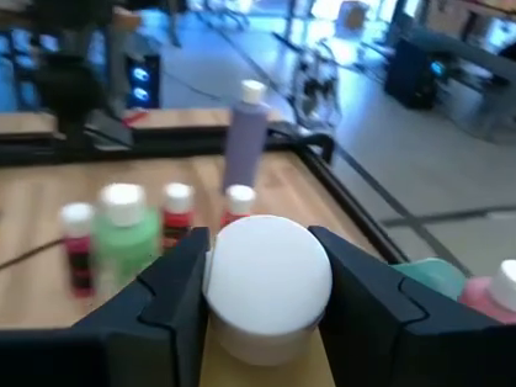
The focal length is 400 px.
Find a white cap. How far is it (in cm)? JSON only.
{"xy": [266, 268], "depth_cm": 8.6}
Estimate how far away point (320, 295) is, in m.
0.084
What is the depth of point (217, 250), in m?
0.090
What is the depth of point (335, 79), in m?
2.642
